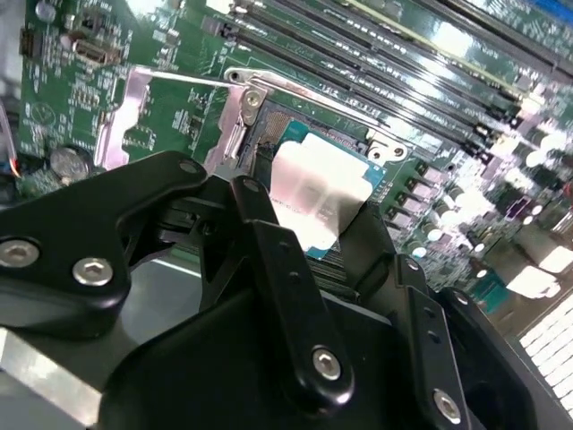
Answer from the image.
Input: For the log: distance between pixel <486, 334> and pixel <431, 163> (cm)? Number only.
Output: 11.3
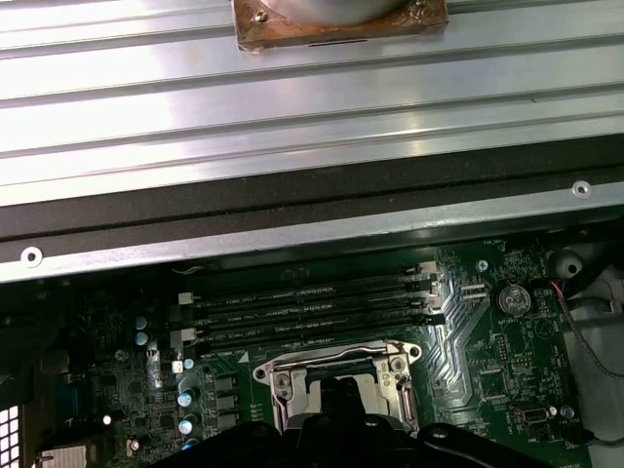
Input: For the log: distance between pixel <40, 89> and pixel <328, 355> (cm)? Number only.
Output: 28.0
